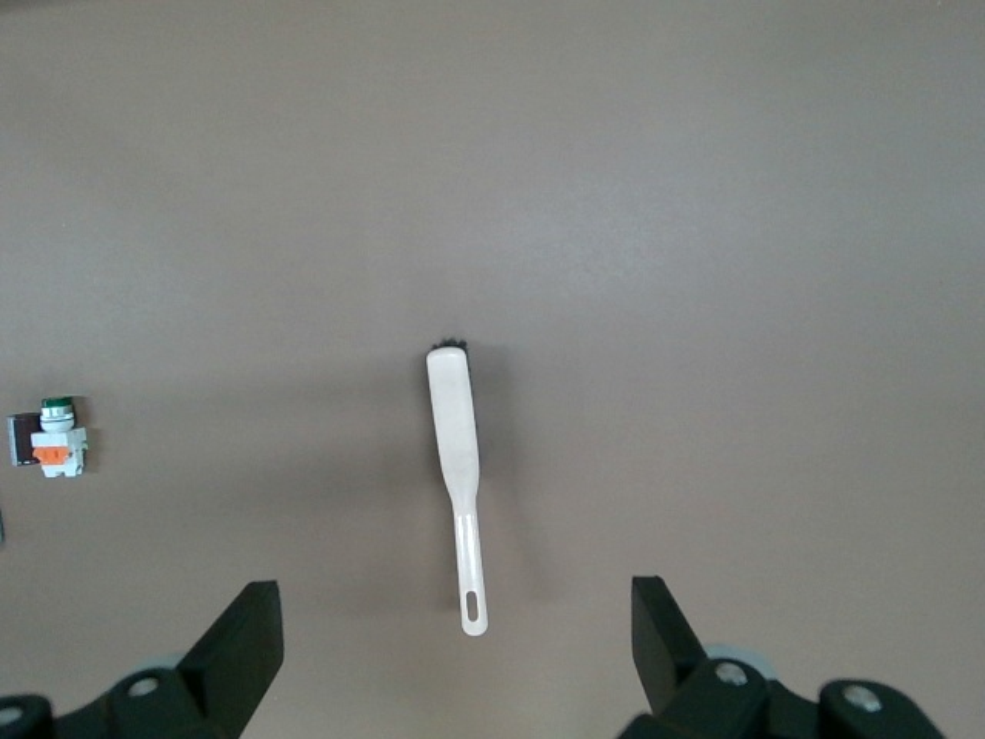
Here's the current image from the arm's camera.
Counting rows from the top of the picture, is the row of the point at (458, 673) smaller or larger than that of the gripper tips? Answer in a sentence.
The row number is larger for the point at (458, 673).
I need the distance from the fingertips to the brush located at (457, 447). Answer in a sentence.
The Euclidean distance from the gripper fingertips to the brush located at (457, 447) is 16.9 inches.
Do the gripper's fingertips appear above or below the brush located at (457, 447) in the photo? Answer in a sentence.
In the photo, the gripper's fingertips are below the brush located at (457, 447).
